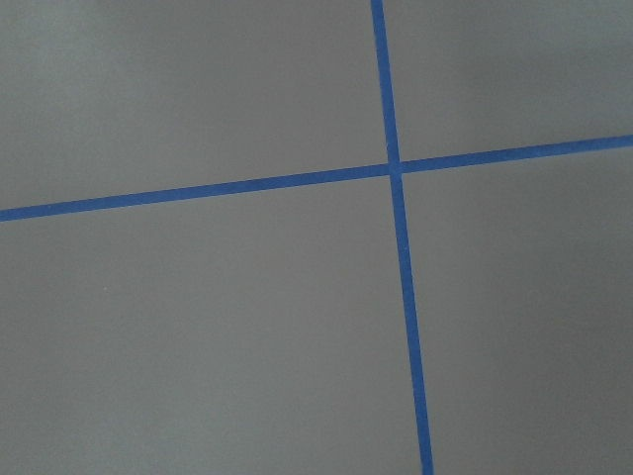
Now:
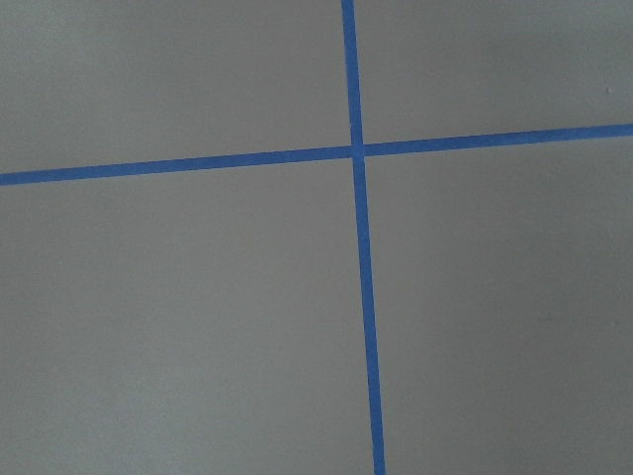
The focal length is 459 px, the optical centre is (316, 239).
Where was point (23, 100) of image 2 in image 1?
[71, 132]
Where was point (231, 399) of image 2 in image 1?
[277, 420]
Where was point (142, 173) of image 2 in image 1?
[186, 198]
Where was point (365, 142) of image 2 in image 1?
[402, 159]
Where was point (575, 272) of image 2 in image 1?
[617, 279]
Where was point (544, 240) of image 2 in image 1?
[584, 249]
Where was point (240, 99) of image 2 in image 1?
[280, 124]
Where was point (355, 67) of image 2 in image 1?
[389, 89]
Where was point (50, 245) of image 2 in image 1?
[97, 271]
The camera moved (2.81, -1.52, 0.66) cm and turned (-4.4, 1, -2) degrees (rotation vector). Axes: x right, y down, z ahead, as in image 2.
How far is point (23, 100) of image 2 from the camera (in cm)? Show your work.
Same point in image 1: (71, 132)
Lens distortion: small
Corrected for the turn = (71, 132) rotated by (4.4, -1, 2) degrees = (60, 84)
Shift in x = 60 - 23 = 37 px
Pixels from centre = 60 - 316 = -256 px
Depth = (focal length × move right - pixels from centre × move ahead) / shift = (459 × 2.81 - (-256) × 0.66) / 37 = (1289.79 - (-168.96)) / 37 = 1458.75 / 37 = 39.4 cm
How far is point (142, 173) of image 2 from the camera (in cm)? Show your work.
Same point in image 1: (186, 198)
Lens distortion: small
Corrected for the turn = (186, 198) rotated by (4.4, -1, 2) degrees = (178, 157)
Shift in x = 178 - 142 = 36 px
Pixels from centre = 178 - 316 = -138 px
Depth = (focal length × move right - pixels from centre × move ahead) / shift = (459 × 2.81 - (-138) × 0.66) / 36 = (1289.79 - (-91.08)) / 36 = 1380.87 / 36 = 38.4 cm
